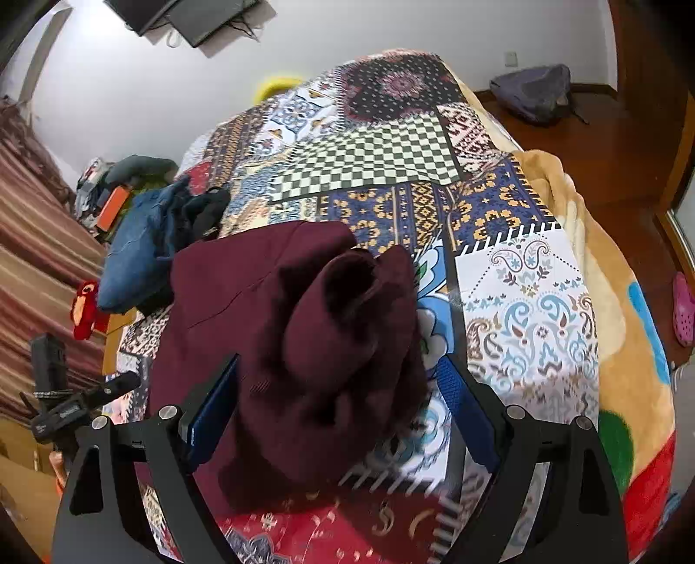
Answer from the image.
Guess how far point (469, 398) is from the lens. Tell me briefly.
Its depth is about 8.0 cm.
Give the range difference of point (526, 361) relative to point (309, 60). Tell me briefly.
Looks like -81.4 cm.
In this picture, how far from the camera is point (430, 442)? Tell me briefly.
Close to 11.9 cm.
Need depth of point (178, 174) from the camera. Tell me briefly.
Point (178, 174) sits about 58.9 cm away.
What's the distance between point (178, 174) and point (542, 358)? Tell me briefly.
roughly 81.0 cm
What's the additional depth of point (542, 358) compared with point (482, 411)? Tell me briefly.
by 4.8 cm
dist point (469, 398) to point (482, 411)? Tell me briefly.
My estimate is 1.0 cm.
